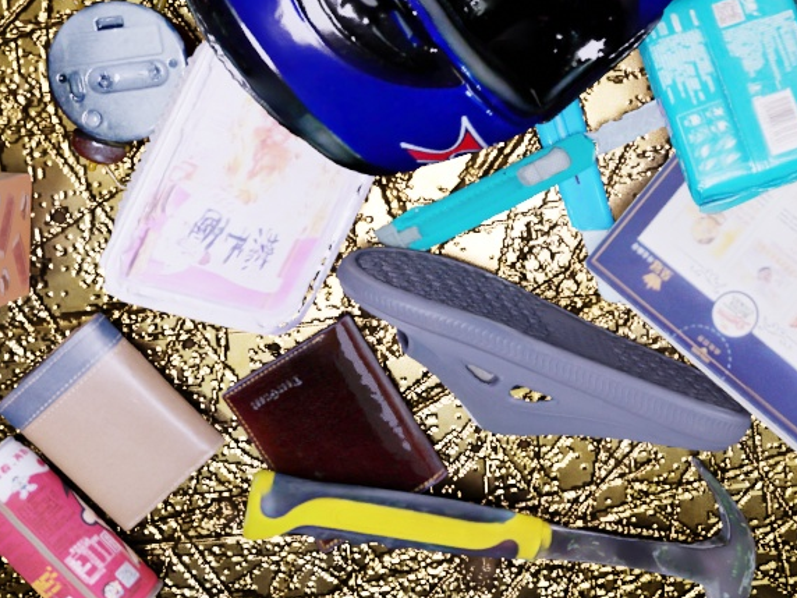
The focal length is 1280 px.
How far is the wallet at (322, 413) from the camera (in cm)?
81.0
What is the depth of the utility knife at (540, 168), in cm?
79.3
